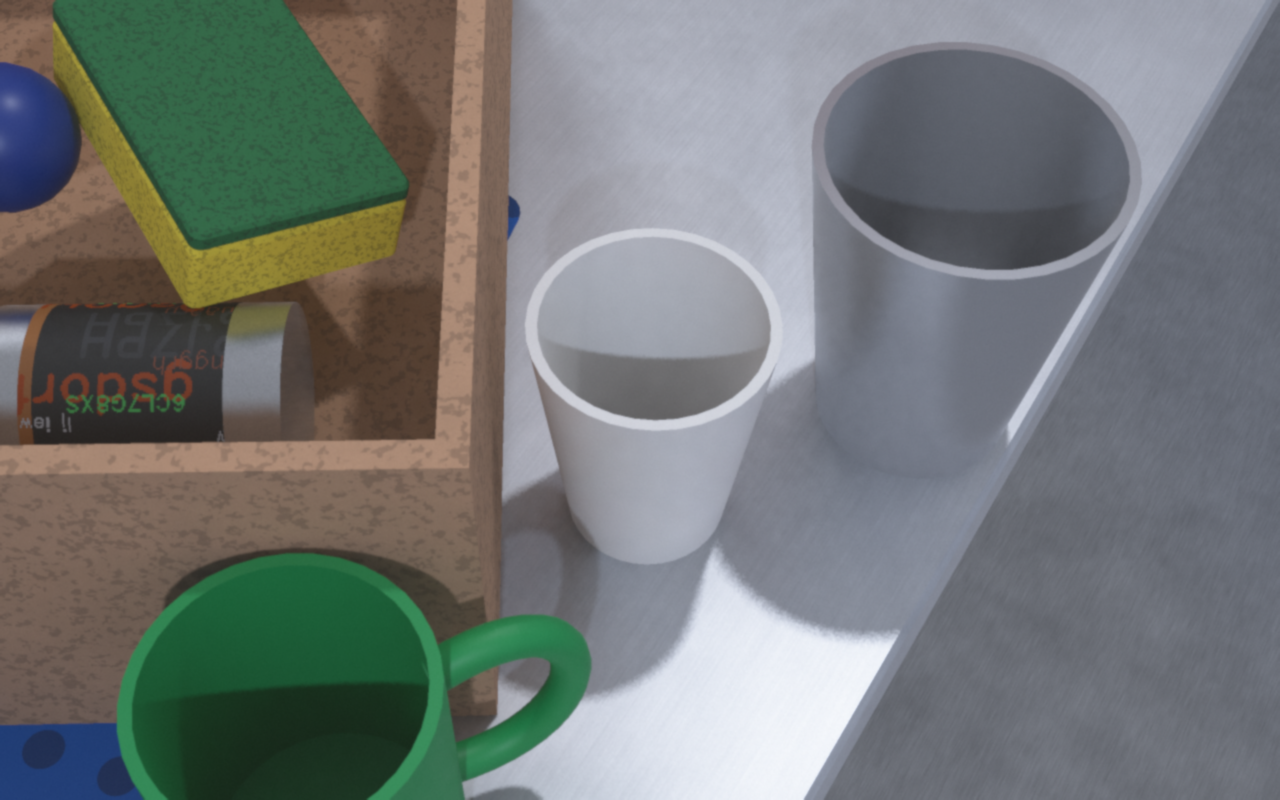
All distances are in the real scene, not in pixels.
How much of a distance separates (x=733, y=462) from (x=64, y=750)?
192 mm

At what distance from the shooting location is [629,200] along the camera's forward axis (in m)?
0.547

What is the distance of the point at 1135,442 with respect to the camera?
5.009 feet

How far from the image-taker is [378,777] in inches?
16.57

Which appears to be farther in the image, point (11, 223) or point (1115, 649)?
point (1115, 649)

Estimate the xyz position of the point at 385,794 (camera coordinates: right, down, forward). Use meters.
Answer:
(-0.051, 0.079, 0.326)

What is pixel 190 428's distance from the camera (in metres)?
0.429

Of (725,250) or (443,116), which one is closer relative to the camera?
(725,250)

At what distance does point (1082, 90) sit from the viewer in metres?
0.429

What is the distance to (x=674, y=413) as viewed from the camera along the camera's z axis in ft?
1.567

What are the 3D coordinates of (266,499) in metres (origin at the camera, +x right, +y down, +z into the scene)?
(-0.079, 0.021, 0.346)

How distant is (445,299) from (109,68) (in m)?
0.152

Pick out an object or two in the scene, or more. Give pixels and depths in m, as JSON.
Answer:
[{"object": "cup", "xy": [959, 198], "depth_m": 0.474}]

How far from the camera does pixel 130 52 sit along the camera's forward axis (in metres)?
0.458

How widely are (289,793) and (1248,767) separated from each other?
1.112m

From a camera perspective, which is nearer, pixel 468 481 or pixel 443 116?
pixel 468 481

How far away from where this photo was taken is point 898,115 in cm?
45.0

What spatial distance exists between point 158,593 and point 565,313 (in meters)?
0.127
